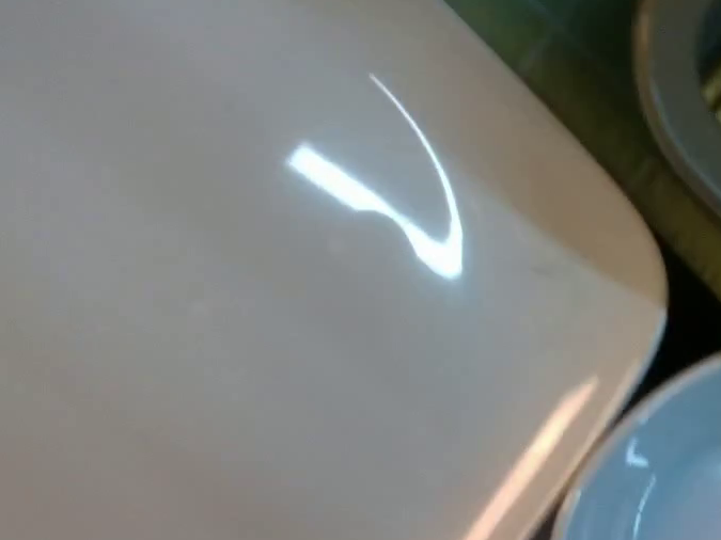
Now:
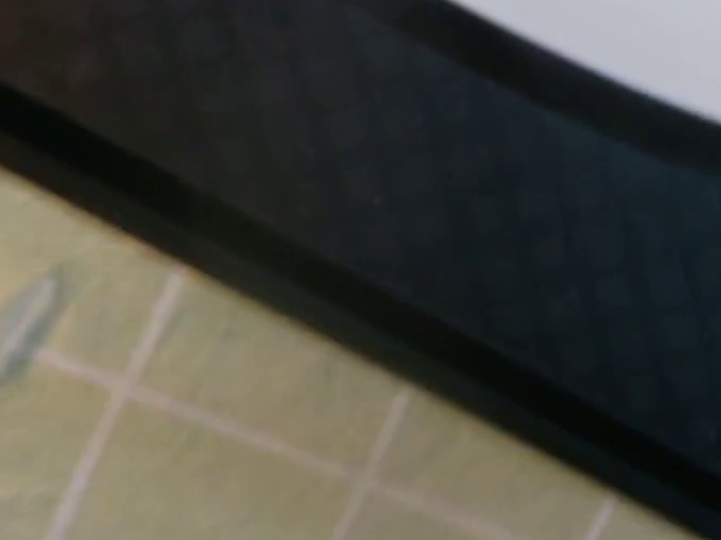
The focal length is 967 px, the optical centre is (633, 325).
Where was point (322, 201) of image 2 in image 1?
out of view
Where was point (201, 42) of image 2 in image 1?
out of view
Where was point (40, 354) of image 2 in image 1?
out of view
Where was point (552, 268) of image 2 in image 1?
out of view
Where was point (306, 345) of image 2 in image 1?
out of view
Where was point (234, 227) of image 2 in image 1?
out of view
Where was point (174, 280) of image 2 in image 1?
out of view
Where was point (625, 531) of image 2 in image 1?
out of view
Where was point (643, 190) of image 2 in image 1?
out of view
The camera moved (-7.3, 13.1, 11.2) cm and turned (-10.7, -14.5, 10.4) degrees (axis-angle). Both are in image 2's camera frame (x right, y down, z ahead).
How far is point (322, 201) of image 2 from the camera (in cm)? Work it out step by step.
Match in image 1: out of view, so can't triangulate
Depth ≈ 18.8 cm
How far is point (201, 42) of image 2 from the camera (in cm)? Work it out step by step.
Match in image 1: out of view, so can't triangulate
Depth ≈ 18.2 cm
